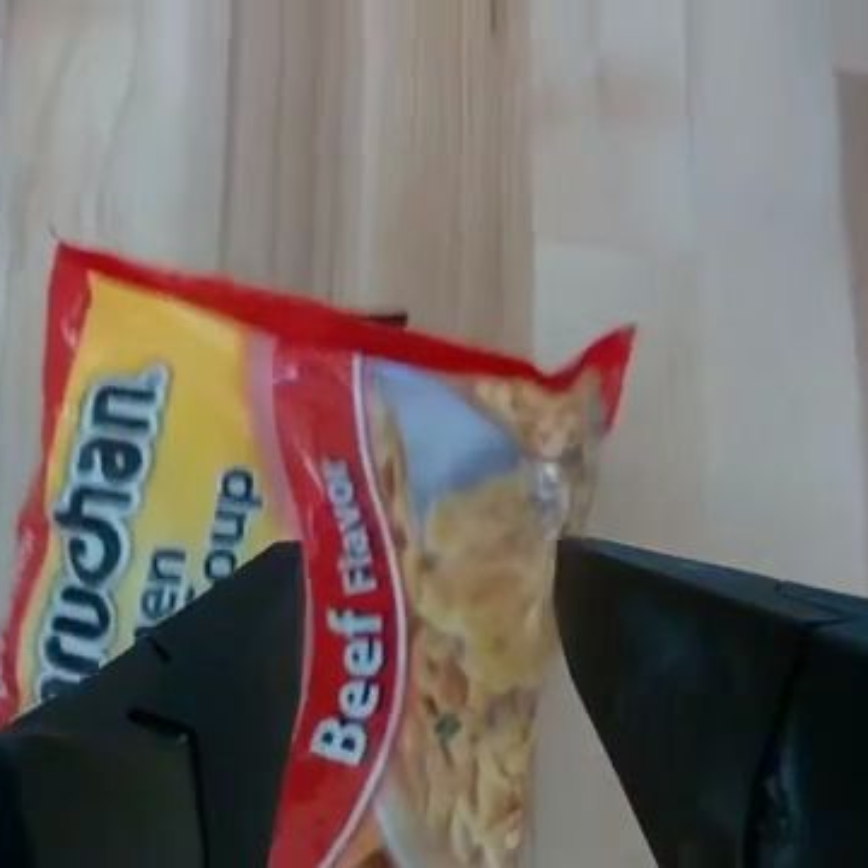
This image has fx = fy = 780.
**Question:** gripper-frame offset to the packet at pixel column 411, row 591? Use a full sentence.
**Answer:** The three-part move needed to put the fingertips on the packet at pixel column 411, row 591 is 0.1 cm left, 1.7 cm down and 2.6 cm forward.

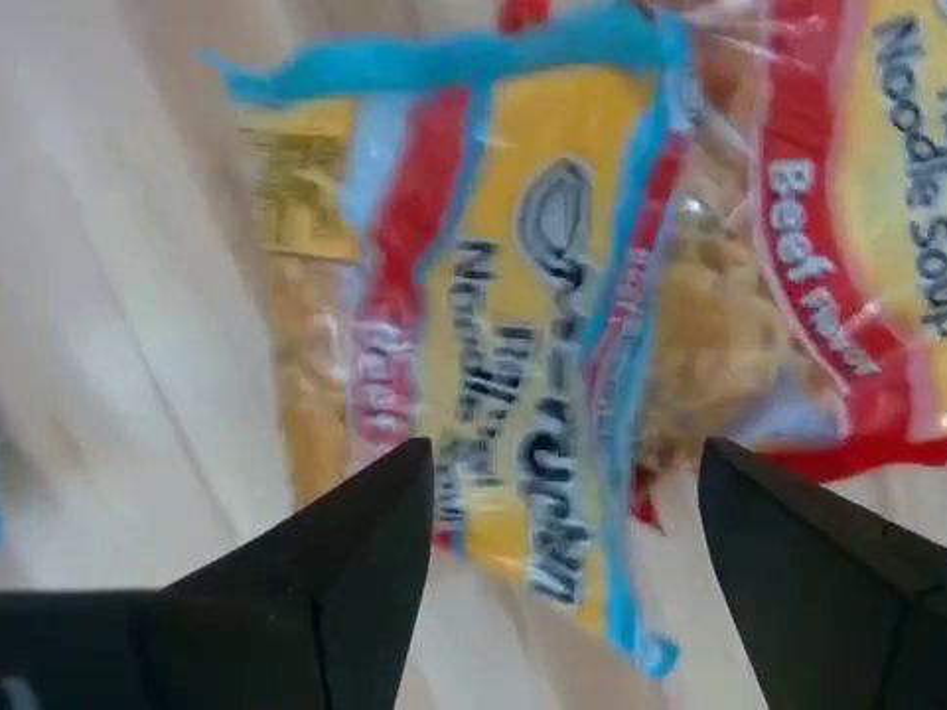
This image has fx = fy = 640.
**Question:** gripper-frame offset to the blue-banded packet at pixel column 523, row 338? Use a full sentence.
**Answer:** The three-part move needed to put the fingertips on the blue-banded packet at pixel column 523, row 338 is 0.8 cm left, 1.4 cm up and 2.5 cm forward.

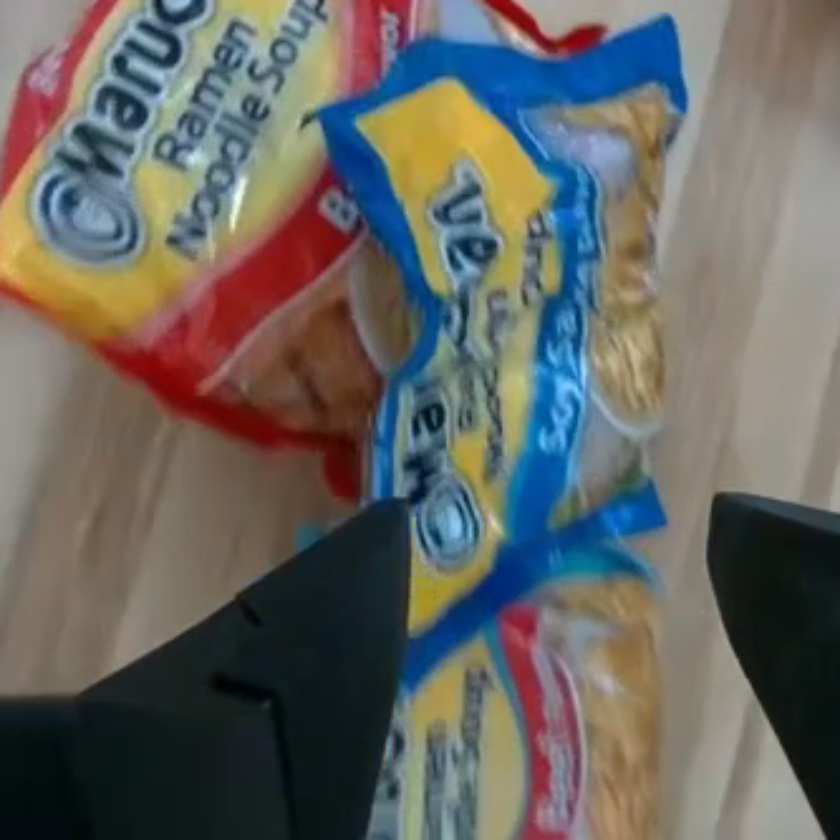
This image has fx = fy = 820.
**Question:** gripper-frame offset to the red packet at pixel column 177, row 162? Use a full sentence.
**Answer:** The three-part move needed to put the fingertips on the red packet at pixel column 177, row 162 is 7.6 cm left, 4.3 cm up and 8.3 cm forward.

